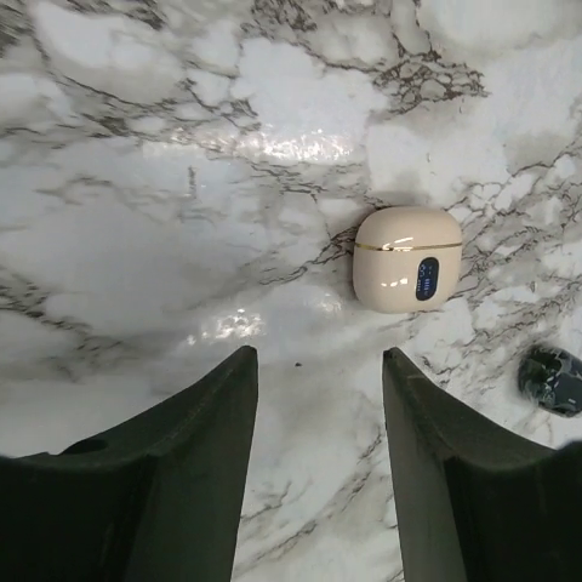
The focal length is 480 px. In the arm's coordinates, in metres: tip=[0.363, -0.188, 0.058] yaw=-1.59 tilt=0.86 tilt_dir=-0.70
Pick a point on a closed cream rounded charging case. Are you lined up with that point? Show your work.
Closed cream rounded charging case: at (406, 258)
Where the gripper would land if it went straight down: (256, 323)
Gap right in the image: about 0.056 m
Gap up in the image: about 0.022 m
Image right, in the arm's axes = (cos(yaw), sin(yaw)) = (cos(-1.59), sin(-1.59)) = (-0.019, -1.000)
Image up, in the arm's axes = (-sin(yaw), cos(yaw)) = (1.000, -0.019)
Move = gap right * image right + gap up * image up = 0.056 * (-0.019, -1.000) + 0.022 * (1.000, -0.019) = (0.021, -0.056) m
New position = tip + move = (0.363, -0.188) + (0.021, -0.056) = (0.384, -0.244) m
Distance to move = sqrt(0.021^2 + (-0.056)^2) = 0.060 m
Lined up (within 0.02 m)? 0.060 >= 0.02, so no
